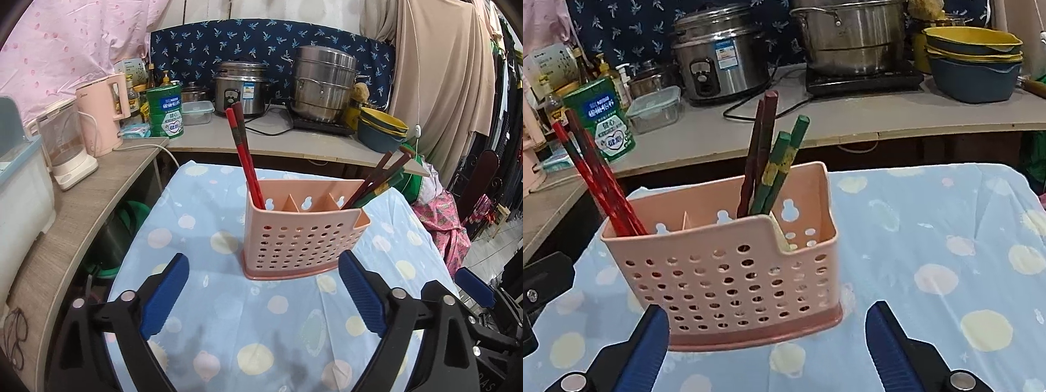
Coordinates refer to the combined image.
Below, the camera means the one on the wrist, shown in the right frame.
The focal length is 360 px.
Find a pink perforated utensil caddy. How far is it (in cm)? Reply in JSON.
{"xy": [731, 271], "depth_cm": 27.9}
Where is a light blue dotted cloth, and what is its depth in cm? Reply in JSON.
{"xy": [968, 271], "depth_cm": 34.6}
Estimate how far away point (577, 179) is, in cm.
66.8
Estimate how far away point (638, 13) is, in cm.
104.9
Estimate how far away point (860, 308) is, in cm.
34.3
